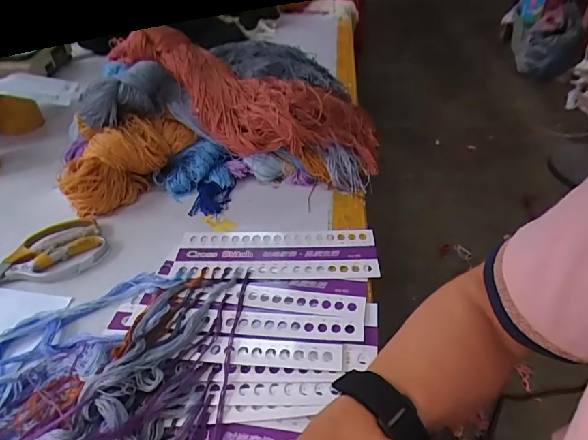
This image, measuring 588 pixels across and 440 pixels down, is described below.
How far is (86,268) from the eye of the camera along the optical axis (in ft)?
1.66

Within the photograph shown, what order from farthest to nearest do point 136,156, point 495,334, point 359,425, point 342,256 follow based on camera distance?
1. point 136,156
2. point 342,256
3. point 495,334
4. point 359,425

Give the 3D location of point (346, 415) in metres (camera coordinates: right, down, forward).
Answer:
(0.034, 0.126, 0.268)

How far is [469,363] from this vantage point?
29.6 centimetres

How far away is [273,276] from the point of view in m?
0.48

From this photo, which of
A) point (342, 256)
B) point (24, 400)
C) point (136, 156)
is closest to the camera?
point (24, 400)

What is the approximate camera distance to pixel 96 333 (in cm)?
42.7

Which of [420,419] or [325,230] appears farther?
[325,230]

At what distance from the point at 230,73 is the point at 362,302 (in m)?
0.41

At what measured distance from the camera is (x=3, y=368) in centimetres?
39.5

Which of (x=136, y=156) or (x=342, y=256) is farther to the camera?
(x=136, y=156)

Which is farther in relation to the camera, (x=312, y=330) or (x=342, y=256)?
(x=342, y=256)

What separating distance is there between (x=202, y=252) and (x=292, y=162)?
198mm

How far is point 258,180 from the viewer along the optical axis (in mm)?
644

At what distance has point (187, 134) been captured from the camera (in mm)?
636

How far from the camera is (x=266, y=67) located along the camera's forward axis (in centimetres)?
68.1

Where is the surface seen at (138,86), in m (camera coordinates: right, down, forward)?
(-0.217, -0.186, 0.580)

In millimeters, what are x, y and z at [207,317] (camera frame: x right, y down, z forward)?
(-90, 101, 435)

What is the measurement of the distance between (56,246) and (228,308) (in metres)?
0.25

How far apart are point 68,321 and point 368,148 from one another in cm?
47.2

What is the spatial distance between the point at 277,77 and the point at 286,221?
0.24 meters

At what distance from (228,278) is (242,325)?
0.246ft

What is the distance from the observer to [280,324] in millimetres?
421
